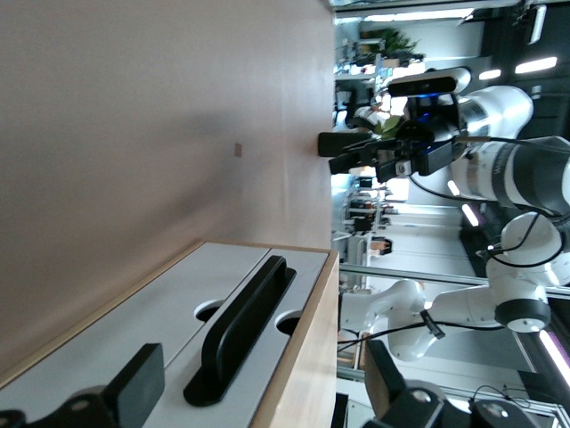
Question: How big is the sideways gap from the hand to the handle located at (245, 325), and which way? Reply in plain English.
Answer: For the fingers to line up with the handle located at (245, 325), the hand should shift 2.6 centimetres left.

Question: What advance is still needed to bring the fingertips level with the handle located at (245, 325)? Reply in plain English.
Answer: The remaining forward travel before the fingers are even with the handle located at (245, 325) is 13.0 centimetres.

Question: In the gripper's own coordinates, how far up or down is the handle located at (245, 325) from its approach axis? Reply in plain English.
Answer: The up/down offset of the handle located at (245, 325) from the tool axis, in the end effector's frame, is 4.2 centimetres down.

